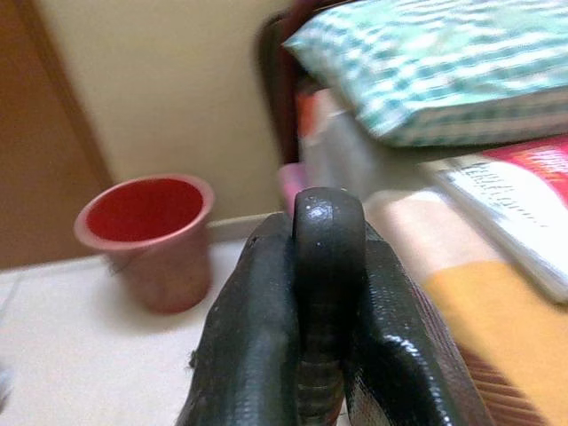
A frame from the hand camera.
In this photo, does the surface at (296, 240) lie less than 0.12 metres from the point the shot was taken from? Yes
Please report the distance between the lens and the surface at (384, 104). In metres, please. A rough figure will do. 0.39
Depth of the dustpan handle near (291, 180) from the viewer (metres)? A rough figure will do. 0.82
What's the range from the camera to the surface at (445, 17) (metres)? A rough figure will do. 0.49
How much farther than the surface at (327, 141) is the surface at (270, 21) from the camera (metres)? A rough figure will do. 0.20
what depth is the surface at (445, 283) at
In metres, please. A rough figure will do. 0.33
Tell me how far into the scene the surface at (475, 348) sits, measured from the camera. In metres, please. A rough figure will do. 0.29
